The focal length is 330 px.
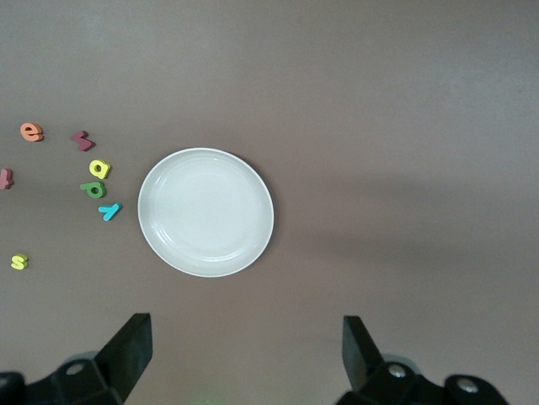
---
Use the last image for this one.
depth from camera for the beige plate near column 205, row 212 Approximately 49 cm.
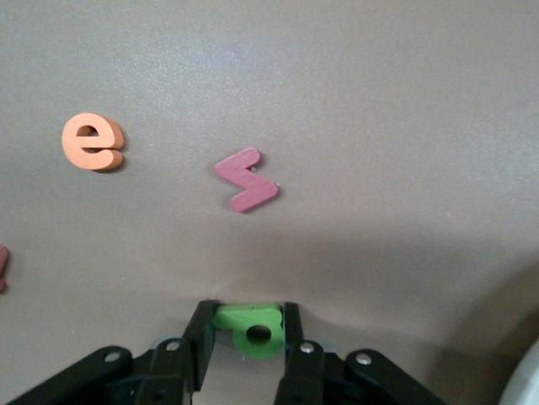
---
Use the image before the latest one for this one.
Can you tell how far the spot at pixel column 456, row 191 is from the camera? 48 cm or so.
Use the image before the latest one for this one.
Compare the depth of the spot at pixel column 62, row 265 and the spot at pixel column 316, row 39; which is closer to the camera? That would be the spot at pixel column 316, row 39.
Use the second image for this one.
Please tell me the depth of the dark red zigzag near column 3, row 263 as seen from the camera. Close to 16 cm.
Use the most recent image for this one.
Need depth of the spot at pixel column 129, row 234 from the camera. 16 cm.
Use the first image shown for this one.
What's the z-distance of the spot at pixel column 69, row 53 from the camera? Close to 44 cm.
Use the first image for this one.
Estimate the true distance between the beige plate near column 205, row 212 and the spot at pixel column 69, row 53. approx 28 cm
